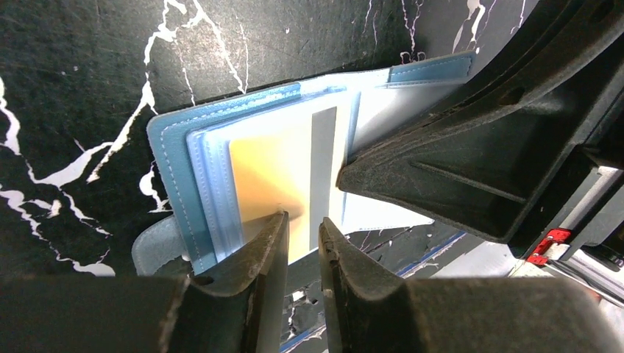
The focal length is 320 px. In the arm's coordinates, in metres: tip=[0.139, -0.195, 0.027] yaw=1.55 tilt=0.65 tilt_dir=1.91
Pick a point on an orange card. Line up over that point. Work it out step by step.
Orange card: at (268, 169)
Where the gripper would land: (292, 208)
Error right in the image: about -0.011 m
Error up in the image: about 0.026 m
Image right, in the arm's axes = (cos(yaw), sin(yaw)) = (cos(1.55), sin(1.55)) = (0.021, 1.000)
Image up, in the arm's axes = (-sin(yaw), cos(yaw)) = (-1.000, 0.021)
Move = error right * image right + error up * image up = -0.011 * (0.021, 1.000) + 0.026 * (-1.000, 0.021) = (-0.026, -0.010) m
Target = tip + move = (0.139, -0.195) + (-0.026, -0.010) = (0.113, -0.205) m
Distance to move = sqrt((-0.026)^2 + (-0.010)^2) = 0.028 m
Lined up already (within 0.02 m)? 0.028 >= 0.02, so no
